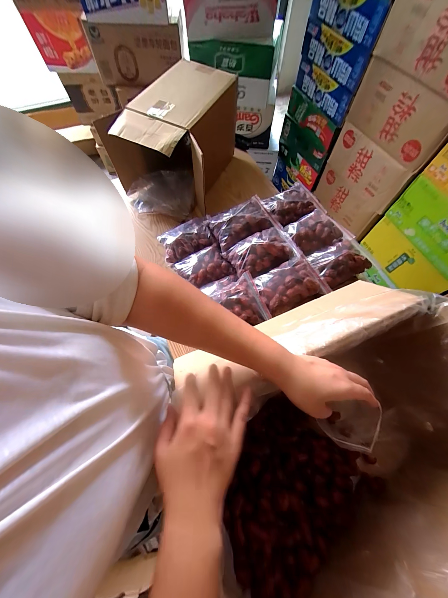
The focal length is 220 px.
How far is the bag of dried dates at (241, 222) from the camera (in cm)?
60.4
